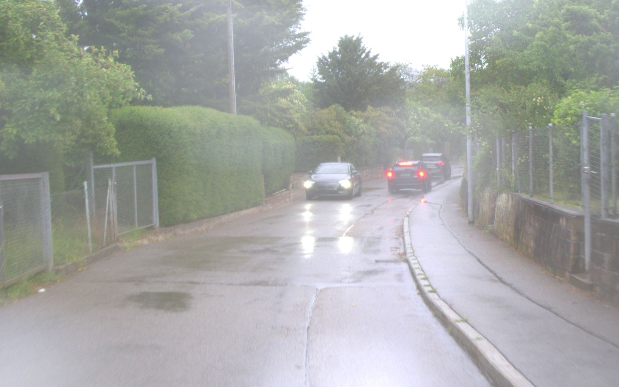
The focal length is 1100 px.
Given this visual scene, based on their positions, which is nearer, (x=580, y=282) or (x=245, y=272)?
(x=580, y=282)

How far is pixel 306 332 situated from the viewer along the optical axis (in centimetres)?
1031

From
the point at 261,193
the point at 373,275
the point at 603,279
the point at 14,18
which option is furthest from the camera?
the point at 261,193

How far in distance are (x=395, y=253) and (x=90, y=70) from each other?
569cm

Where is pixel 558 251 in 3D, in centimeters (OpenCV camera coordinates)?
(326, 80, 1435)

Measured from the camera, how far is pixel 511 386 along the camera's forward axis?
294 inches

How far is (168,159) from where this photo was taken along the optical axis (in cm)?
2384

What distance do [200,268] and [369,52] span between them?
53.7 m

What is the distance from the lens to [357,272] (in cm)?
1532

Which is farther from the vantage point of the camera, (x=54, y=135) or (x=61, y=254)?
(x=54, y=135)

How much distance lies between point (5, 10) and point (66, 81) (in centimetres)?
151

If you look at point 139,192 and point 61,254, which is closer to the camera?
point 61,254

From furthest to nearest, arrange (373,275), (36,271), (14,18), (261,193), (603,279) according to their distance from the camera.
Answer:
(261,193)
(14,18)
(373,275)
(36,271)
(603,279)

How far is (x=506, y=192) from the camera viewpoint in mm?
21333

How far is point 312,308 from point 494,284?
2.36 meters

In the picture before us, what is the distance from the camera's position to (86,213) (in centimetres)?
1979

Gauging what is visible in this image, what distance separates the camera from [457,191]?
133 ft

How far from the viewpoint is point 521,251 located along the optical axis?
1645 centimetres

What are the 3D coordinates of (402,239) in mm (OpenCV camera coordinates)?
(1819, 943, 21129)

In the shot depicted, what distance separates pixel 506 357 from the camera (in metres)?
8.18

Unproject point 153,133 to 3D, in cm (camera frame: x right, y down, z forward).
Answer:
(-329, -119, 2365)

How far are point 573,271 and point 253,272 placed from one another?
4.39 metres

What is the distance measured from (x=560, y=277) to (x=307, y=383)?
6.22 meters
